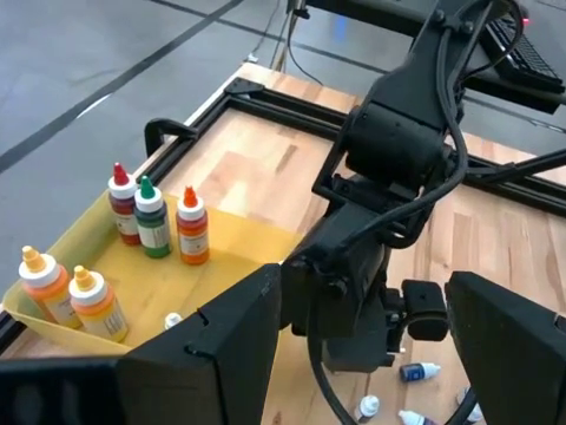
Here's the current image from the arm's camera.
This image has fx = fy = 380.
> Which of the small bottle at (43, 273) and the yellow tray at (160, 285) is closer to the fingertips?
small bottle
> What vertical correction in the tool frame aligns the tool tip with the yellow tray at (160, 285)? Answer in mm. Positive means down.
177
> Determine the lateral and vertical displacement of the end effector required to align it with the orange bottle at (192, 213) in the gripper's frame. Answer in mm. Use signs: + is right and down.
(-165, 84)
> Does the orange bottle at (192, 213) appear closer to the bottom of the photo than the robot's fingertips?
no
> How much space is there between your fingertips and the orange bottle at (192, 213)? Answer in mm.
350
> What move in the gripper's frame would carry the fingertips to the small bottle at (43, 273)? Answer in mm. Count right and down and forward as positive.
(-262, 103, 193)
